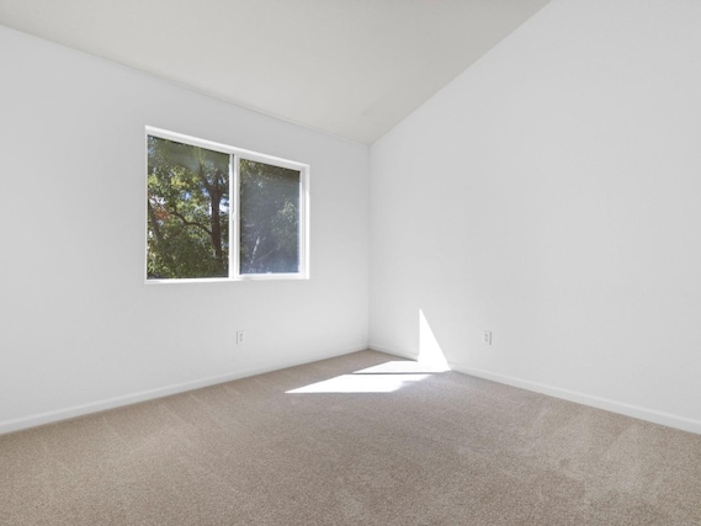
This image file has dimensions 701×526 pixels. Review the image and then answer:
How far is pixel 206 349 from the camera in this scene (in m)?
3.46

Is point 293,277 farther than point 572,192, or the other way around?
point 293,277

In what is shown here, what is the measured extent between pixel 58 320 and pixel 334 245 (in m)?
2.64

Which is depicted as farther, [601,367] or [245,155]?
[245,155]

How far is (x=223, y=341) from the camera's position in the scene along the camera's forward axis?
3.57 m

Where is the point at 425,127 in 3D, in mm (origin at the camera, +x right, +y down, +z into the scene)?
(814, -1470, 4275)

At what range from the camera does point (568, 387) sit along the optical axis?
3178 mm

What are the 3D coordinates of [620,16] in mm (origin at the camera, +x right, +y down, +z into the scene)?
(1990, -1818, 2897)

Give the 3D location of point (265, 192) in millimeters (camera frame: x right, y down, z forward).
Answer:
(-872, -720, 4050)

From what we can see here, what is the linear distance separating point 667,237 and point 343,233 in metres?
2.98

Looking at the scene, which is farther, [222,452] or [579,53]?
[579,53]

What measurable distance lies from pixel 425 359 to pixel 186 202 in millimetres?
2869

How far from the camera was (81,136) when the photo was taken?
2774 millimetres

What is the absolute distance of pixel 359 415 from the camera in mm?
2826

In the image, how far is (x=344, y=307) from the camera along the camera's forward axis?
4661 millimetres

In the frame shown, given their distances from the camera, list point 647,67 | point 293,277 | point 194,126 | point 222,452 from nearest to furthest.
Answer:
point 222,452 < point 647,67 < point 194,126 < point 293,277

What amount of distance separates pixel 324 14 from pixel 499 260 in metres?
2.50

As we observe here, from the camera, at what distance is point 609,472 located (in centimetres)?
206

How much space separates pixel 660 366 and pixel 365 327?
2959 mm

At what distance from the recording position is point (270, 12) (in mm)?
2774

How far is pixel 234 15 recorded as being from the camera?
2731 mm

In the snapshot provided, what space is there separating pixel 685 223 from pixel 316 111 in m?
3.20

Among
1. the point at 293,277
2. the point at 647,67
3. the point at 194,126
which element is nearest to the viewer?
the point at 647,67
